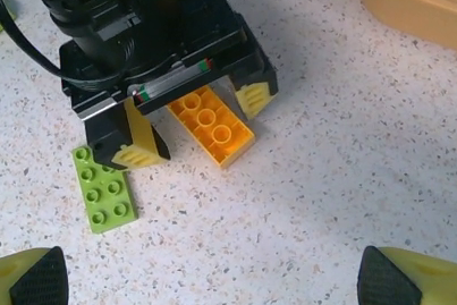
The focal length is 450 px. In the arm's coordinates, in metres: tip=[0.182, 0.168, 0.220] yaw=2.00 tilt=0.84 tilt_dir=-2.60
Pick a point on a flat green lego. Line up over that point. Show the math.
Flat green lego: at (106, 188)
Where the gripper would land: (250, 276)
Offset right in the image ≈ -0.097 m
Offset up in the image ≈ 0.058 m
Image right, in the arm's axes = (cos(yaw), sin(yaw)) = (cos(2.00), sin(2.00)) = (-0.416, 0.909)
Image up, in the arm's axes = (-sin(yaw), cos(yaw)) = (-0.909, -0.416)
Move = offset right × image right + offset up × image up = -0.097 × (-0.416, 0.909) + 0.058 × (-0.909, -0.416) = (-0.012, -0.112) m
Goal = tip + move = (0.182, 0.168) + (-0.012, -0.112) = (0.170, 0.056) m
Distance to move = √((-0.012)² + (-0.112)²) = 0.113 m
Lined up before the move (within 0.02 m)? 0.113 ≥ 0.02, so no
